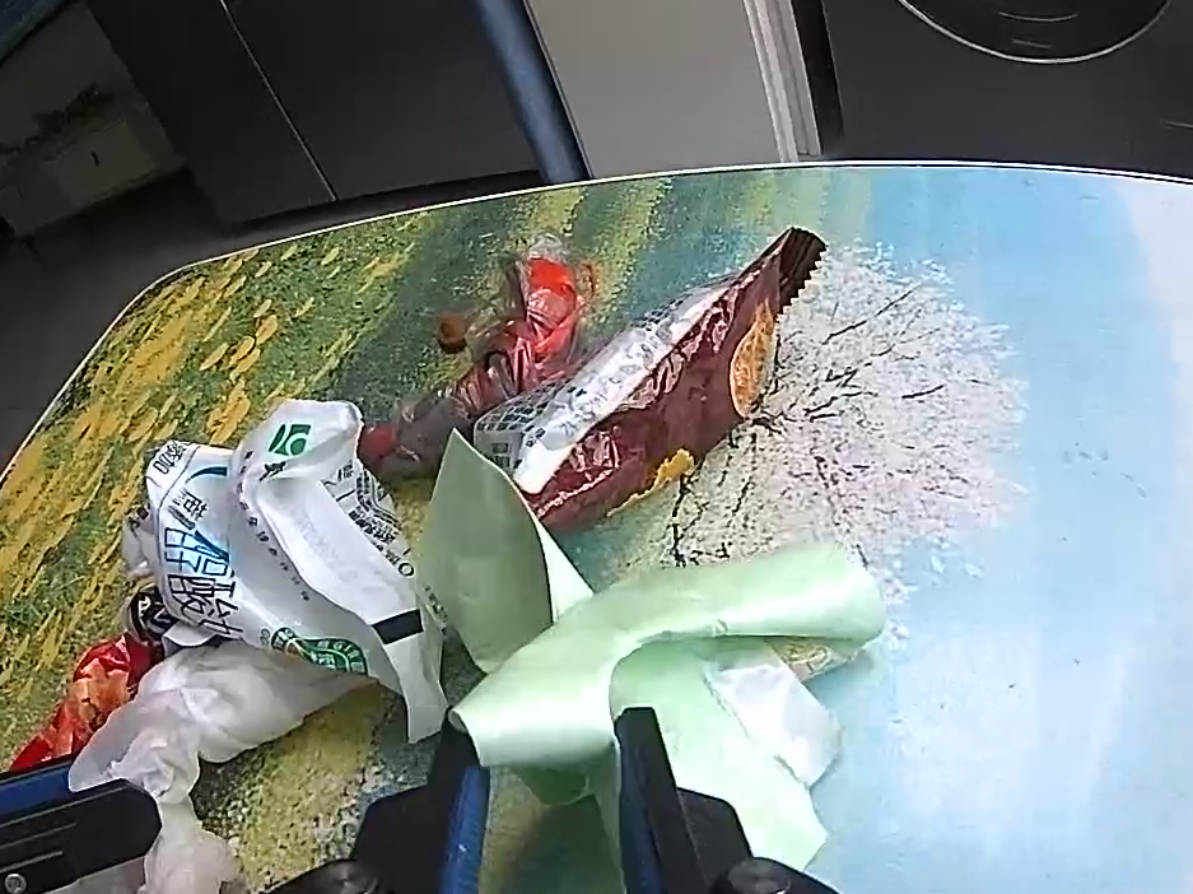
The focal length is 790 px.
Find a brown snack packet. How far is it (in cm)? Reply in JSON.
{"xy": [670, 385], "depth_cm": 16.7}
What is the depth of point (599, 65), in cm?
99.4
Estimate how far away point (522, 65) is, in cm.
103.5
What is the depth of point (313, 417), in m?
0.16
